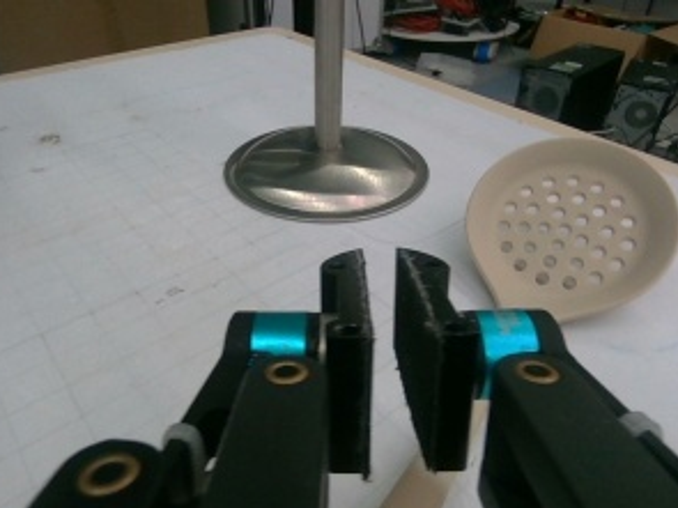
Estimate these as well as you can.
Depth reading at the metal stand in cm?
34.8
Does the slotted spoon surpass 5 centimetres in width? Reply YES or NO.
YES
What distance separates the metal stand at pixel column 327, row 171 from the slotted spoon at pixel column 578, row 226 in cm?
16.5
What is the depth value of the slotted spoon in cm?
25.8
